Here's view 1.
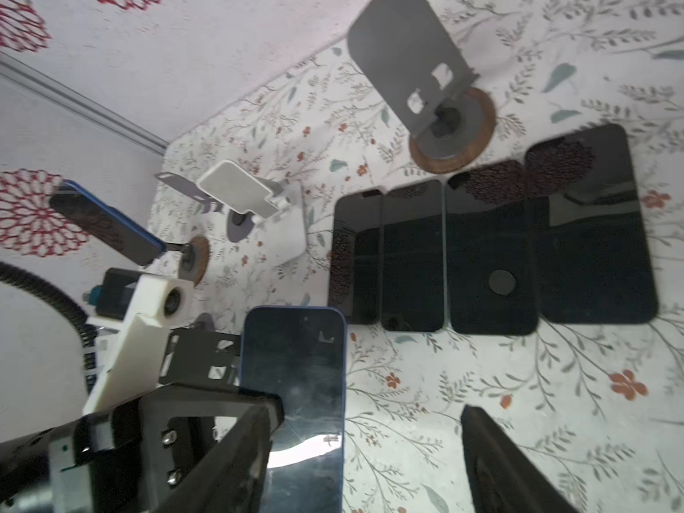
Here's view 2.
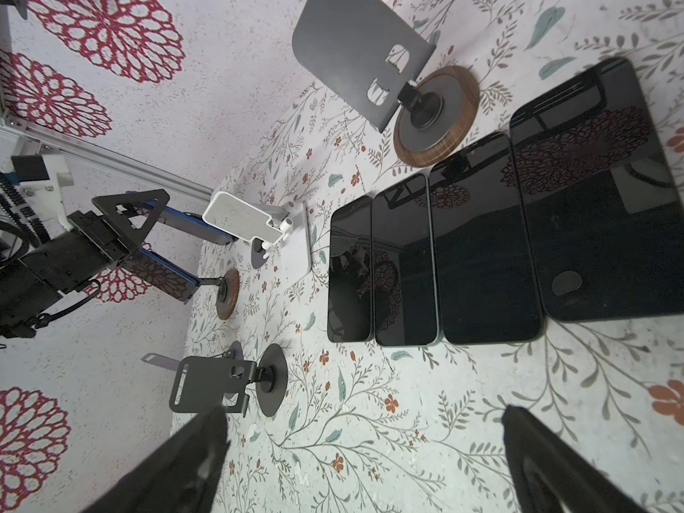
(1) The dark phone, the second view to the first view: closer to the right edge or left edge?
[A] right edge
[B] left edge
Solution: A
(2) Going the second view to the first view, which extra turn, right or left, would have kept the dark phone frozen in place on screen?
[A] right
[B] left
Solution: A
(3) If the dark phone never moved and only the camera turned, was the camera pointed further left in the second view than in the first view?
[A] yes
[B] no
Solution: B
